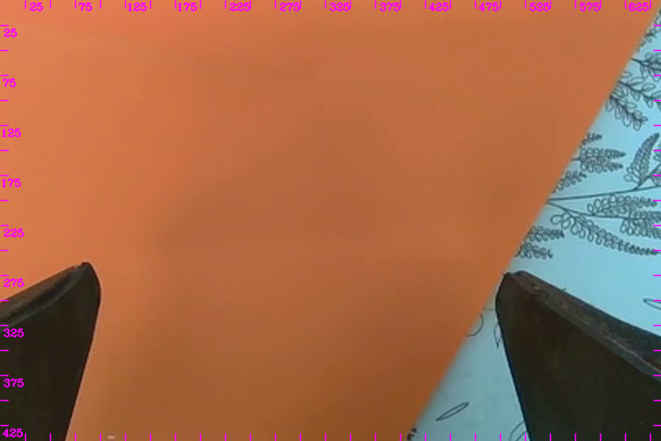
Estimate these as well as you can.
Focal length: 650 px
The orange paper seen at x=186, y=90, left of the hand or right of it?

left

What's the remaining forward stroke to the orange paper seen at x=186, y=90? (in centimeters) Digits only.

6.6

